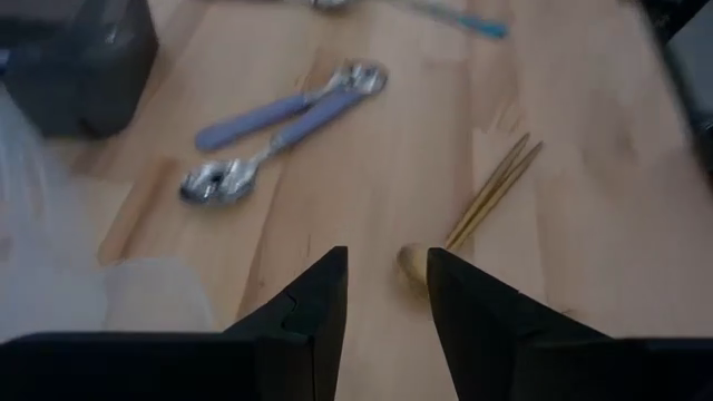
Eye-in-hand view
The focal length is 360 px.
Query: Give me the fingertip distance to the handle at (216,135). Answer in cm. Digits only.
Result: 20.0
